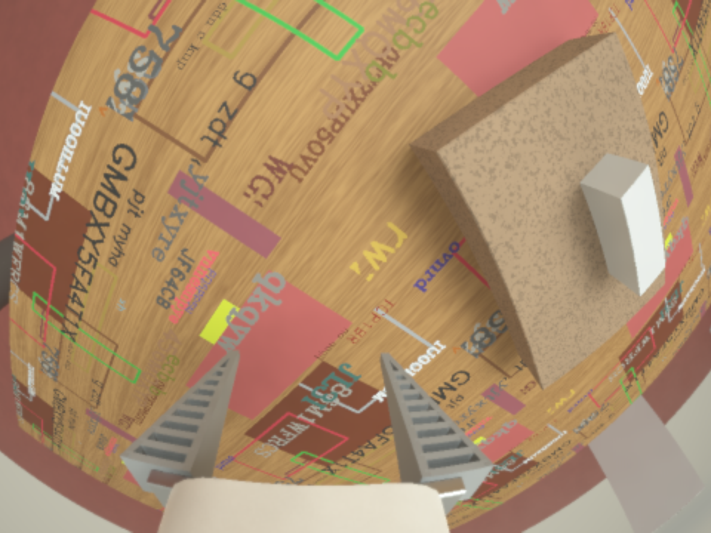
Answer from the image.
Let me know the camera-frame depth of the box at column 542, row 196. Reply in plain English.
Depth: 146 millimeters.
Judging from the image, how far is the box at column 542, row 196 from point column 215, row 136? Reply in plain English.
Just about 180 millimeters.
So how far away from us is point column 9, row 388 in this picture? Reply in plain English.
Point column 9, row 388 sits about 1086 millimeters away.
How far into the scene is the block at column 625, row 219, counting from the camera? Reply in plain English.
The camera is 122 millimeters from the block at column 625, row 219.
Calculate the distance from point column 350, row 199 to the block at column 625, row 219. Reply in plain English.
Close to 154 millimeters.
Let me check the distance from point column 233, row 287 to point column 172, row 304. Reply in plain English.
Straight line: 50 millimeters.
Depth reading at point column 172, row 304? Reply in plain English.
About 201 millimeters from the camera.
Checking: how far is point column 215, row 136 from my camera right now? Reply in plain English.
Roughly 159 millimeters from the viewpoint.
